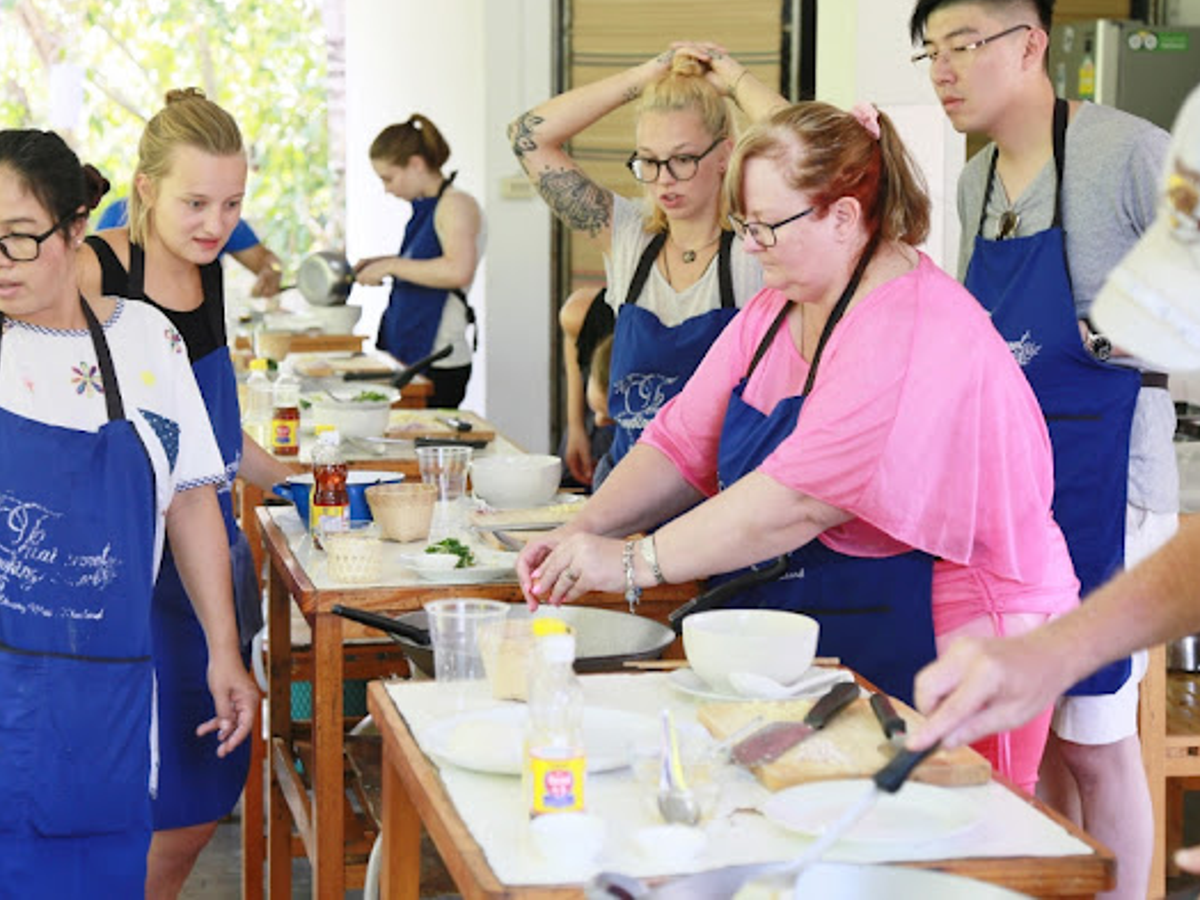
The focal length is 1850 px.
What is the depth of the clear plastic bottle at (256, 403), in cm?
525.6
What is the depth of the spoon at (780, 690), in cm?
224.6
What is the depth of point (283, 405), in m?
4.590
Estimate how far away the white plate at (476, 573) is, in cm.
308.8
